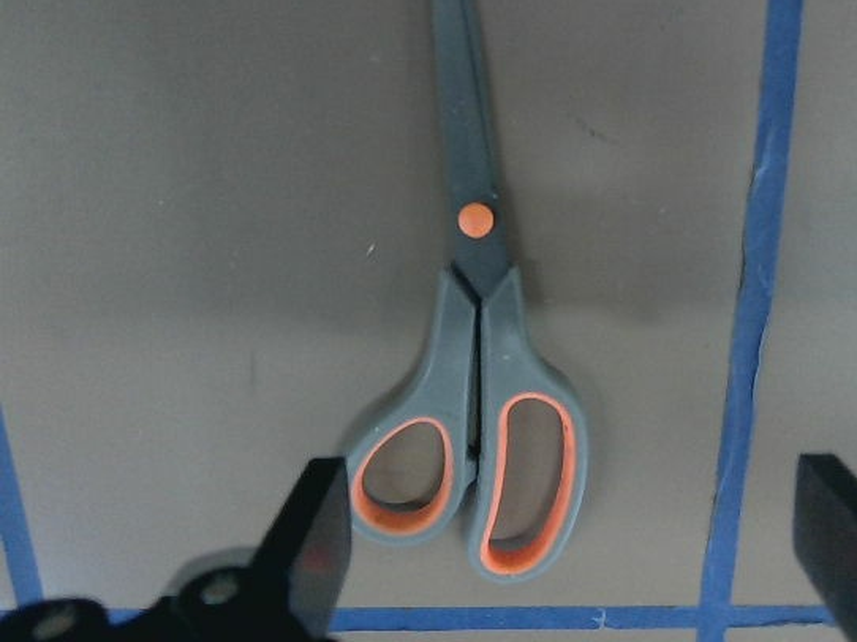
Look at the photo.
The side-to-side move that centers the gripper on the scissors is 2.1 centimeters left.
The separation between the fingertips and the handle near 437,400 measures 6.9 centimeters.
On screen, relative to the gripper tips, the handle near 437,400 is higher.
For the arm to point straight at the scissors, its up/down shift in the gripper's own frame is 2.0 centimeters up.
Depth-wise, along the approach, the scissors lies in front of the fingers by 6.0 centimeters.
